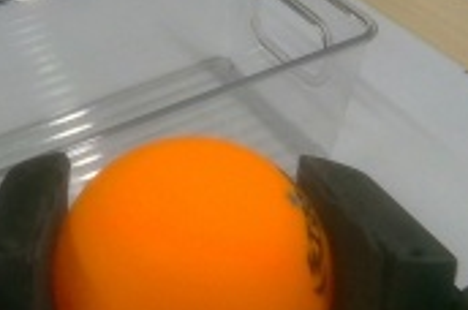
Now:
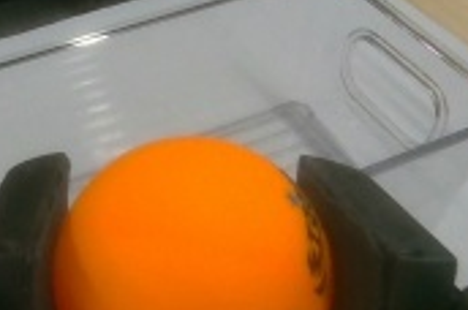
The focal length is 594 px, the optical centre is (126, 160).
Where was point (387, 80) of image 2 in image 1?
[288, 25]
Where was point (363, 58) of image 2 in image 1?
[268, 8]
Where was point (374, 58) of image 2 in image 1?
[276, 7]
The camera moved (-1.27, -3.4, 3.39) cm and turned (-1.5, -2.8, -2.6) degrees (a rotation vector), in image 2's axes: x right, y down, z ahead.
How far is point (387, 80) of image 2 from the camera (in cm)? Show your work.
In image 1: (288, 25)
Lens distortion: small
Without the rotation = (288, 25) rotated by (1.5, 2.8, 2.6) degrees = (327, 15)
Parallax in y = 15 - 80 = -65 px
Pixels from centre = 15 - 160 = -145 px
Depth = (focal length · move down - pixels from centre · move ahead) / parallax = (594 · (-3.4) - (-145) · 3.39) / (-65) = (-2019.6 - (-491.55)) / (-65) = -1528.05 / (-65) = 23.5 cm
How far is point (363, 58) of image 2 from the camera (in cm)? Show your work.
In image 1: (268, 8)
Lens distortion: small
Without the rotation = (268, 8) rotated by (1.5, 2.8, 2.6) degrees = (307, -3)
Parallax in y = -3 - 58 = -61 px
Pixels from centre = -3 - 160 = -163 px
Depth = (focal length · move down - pixels from centre · move ahead) / parallax = (594 · (-3.4) - (-163) · 3.39) / (-61) = (-2019.6 - (-552.57)) / (-61) = -1467.03 / (-61) = 24.0 cm
